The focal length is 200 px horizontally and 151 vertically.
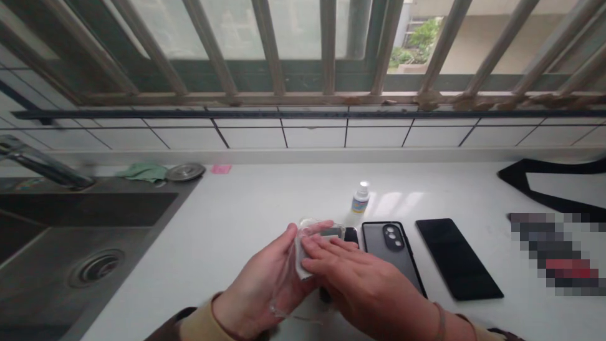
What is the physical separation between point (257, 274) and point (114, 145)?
579 millimetres

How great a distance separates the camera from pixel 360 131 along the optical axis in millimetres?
474

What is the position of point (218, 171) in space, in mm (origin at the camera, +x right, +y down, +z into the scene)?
(-215, 3, 554)

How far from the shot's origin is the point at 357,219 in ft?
1.251

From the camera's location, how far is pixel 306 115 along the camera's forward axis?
0.443 meters

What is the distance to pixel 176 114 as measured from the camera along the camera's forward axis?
474 millimetres

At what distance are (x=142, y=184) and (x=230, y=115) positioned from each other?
13.23 inches

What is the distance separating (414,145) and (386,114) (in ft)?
0.484

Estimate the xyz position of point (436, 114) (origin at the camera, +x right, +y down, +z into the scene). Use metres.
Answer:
(0.292, -0.162, 0.405)

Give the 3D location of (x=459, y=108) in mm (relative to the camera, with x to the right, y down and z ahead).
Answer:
(334, -176, 391)

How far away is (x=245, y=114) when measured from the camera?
17.79 inches

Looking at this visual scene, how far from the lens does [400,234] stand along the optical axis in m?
0.343

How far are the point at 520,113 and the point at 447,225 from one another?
367mm

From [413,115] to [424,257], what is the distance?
1.228 feet

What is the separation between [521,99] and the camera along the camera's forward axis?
1.201 feet

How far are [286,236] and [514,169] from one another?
1.990 ft

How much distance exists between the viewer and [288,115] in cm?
44.9

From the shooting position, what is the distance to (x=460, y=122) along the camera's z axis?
1.363ft
